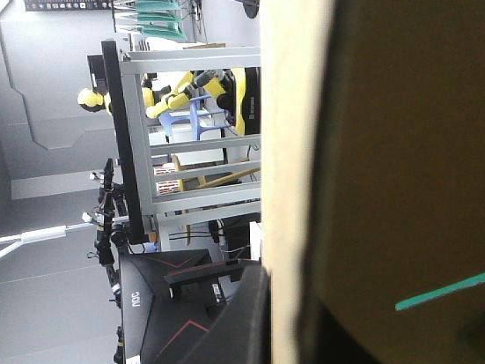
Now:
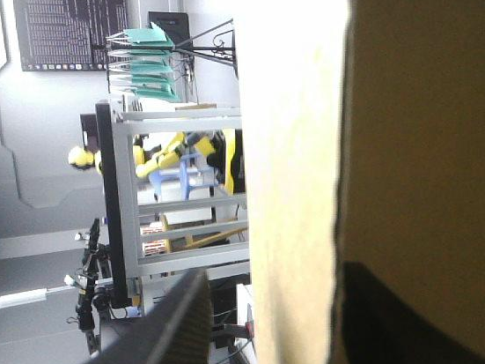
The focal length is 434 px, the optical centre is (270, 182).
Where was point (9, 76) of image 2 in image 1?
[13, 16]
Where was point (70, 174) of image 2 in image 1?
[82, 116]
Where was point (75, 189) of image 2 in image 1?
[87, 132]
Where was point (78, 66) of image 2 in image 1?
[83, 5]
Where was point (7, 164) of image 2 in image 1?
[18, 106]
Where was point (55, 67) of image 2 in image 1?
[58, 6]
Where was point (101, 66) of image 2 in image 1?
[106, 4]
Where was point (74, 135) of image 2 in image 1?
[82, 77]
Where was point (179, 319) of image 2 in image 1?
on the gripper
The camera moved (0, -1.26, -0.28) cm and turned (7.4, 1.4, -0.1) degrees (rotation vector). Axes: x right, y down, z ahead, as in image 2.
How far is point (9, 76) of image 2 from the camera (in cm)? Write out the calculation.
Same point in image 1: (13, 16)
Lens distortion: small
With the camera's turn undone = (13, 16) rotated by (-7.4, -1.4, 0.1) degrees = (9, 75)
Disparity in y = 75 − 76 = -1 px, too small to triangulate
Depth ≈ 448.0 cm
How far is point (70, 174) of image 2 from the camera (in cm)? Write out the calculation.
Same point in image 1: (82, 116)
Lens distortion: small
With the camera's turn undone = (82, 116) rotated by (-7.4, -1.4, 0.1) degrees = (72, 172)
Disparity in x = 72 − 70 = 2 px, too small to triangulate
Depth ≈ 480.3 cm
